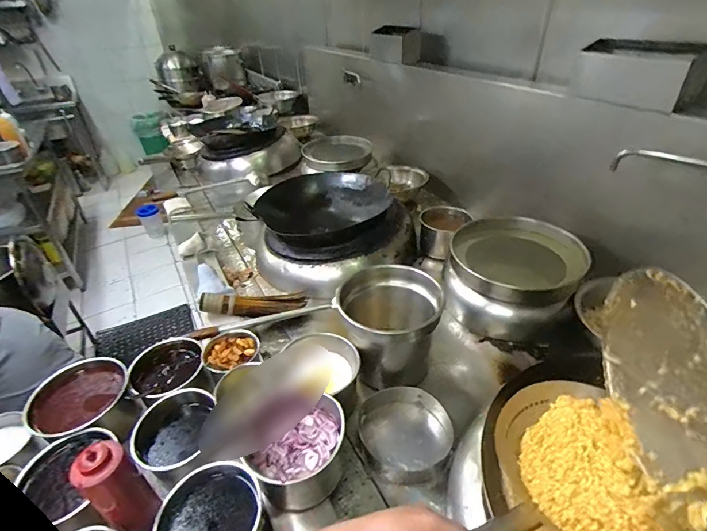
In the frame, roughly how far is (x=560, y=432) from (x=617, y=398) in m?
0.088

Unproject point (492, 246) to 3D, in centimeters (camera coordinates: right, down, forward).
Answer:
(40.3, -5.6, 110.8)

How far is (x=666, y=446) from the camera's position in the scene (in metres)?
0.427

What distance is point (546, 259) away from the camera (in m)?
1.047

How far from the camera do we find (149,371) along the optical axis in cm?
85.8

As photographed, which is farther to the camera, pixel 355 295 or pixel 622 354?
pixel 355 295

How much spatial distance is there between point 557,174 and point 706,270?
451 mm

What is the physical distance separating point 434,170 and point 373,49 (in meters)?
0.745

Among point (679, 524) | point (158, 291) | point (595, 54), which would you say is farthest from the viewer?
point (158, 291)

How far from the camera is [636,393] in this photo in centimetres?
48.2

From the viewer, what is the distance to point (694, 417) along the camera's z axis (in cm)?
39.9

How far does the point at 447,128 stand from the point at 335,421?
5.960ft

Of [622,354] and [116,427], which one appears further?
[116,427]

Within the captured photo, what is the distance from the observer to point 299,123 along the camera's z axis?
2.445 metres

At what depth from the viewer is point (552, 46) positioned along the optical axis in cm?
121.7

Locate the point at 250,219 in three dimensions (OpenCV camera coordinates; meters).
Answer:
(-0.413, -0.185, 1.526)

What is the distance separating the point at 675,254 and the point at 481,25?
1.292 metres

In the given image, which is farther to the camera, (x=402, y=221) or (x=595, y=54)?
(x=402, y=221)

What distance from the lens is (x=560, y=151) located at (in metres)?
1.152

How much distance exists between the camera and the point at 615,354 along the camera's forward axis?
1.684 ft

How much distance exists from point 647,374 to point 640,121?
0.739 m

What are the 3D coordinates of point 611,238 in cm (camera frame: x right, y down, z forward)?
(72.1, -7.6, 107.2)

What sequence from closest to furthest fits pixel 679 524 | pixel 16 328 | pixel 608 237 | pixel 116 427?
pixel 679 524 → pixel 116 427 → pixel 608 237 → pixel 16 328
